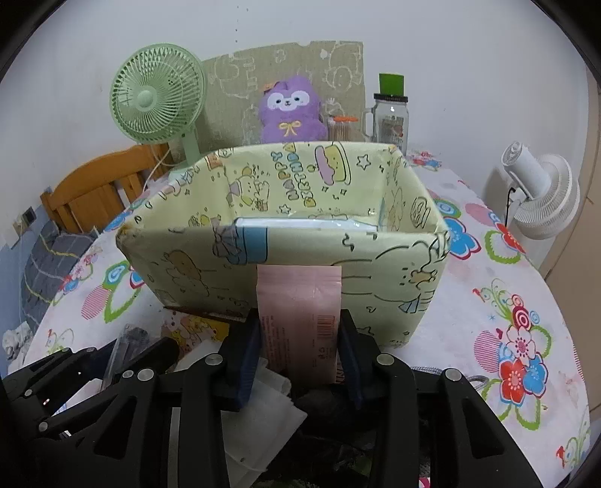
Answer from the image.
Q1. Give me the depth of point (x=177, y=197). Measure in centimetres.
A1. 17.1 cm

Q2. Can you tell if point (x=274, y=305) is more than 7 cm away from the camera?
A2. Yes

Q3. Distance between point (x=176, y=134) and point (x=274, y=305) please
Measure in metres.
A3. 0.429 m

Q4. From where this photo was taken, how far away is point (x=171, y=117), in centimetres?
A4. 31.7 cm

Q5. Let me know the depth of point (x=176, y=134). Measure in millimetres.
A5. 358 mm

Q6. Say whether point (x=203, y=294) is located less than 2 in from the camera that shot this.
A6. No

